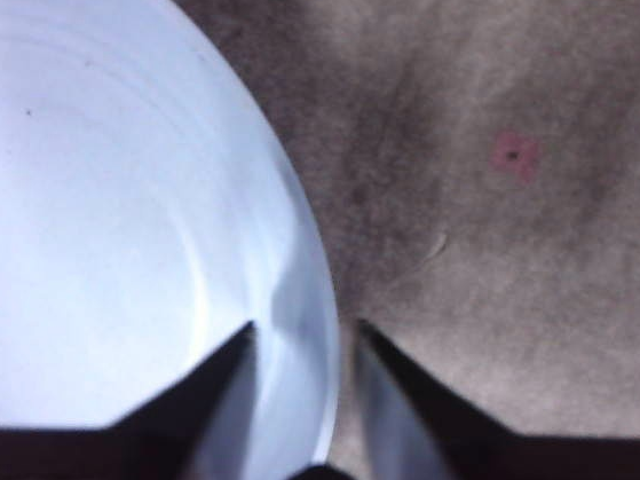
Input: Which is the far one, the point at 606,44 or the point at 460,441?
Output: The point at 606,44.
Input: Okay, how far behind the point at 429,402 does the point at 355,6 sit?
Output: 2.8 cm.
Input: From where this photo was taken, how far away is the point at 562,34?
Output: 11.2 cm.
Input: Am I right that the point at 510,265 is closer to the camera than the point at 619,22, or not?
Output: No.
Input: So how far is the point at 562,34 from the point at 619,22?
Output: 1.1 cm.
